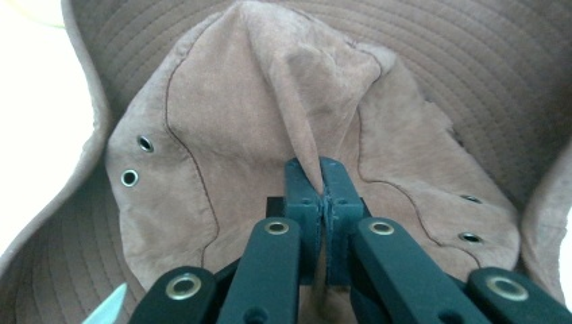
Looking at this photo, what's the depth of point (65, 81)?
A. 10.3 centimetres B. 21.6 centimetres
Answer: B.
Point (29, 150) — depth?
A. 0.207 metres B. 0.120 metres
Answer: A.
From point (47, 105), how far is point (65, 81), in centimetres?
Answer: 2.2 centimetres.
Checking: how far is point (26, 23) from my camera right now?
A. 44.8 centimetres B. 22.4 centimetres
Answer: B.
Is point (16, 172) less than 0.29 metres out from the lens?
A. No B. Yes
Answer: B.
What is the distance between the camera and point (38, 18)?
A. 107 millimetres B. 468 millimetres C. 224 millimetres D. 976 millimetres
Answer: C.
